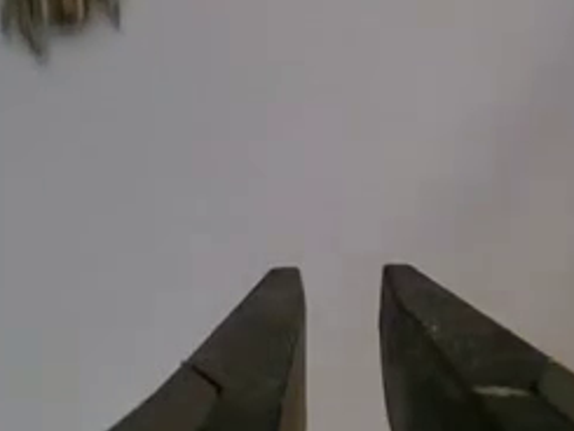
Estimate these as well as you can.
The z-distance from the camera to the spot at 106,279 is 7.1 inches.
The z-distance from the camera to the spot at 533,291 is 8.6 inches.
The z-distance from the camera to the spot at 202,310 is 7.4 inches.
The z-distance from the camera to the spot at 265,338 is 3.2 inches.
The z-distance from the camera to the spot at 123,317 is 7.2 inches.
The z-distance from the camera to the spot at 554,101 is 8.1 inches.
